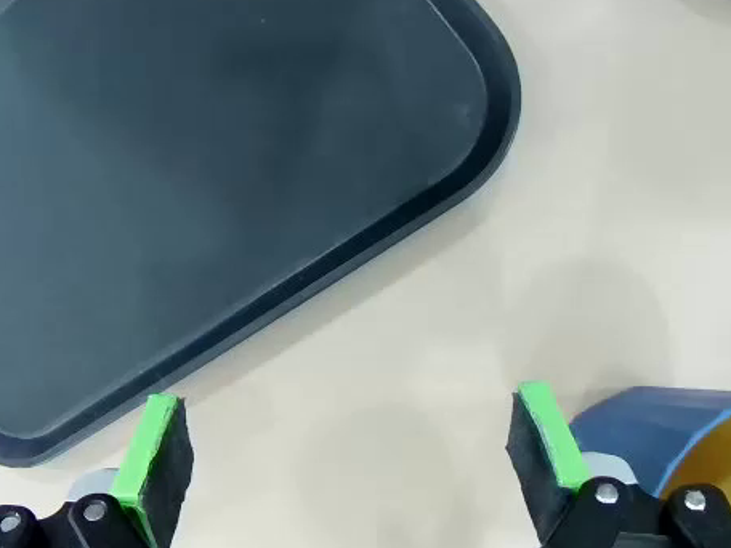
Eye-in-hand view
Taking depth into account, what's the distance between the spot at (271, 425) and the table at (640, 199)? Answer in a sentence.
Measured point to point, the spot at (271, 425) and the table at (640, 199) are 197 millimeters apart.
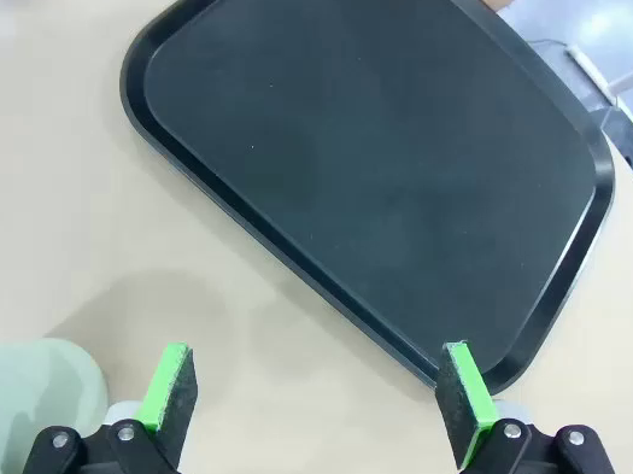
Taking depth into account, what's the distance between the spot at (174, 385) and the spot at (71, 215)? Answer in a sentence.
Measured point to point, the spot at (174, 385) and the spot at (71, 215) are 179 millimeters apart.
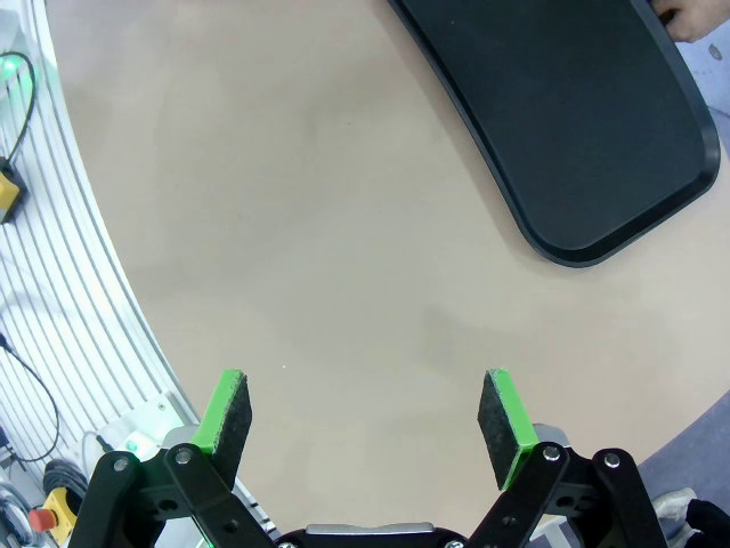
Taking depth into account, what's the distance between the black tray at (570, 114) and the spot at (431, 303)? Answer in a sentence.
Measured point to point, the black tray at (570, 114) and the spot at (431, 303) are 206 millimeters apart.
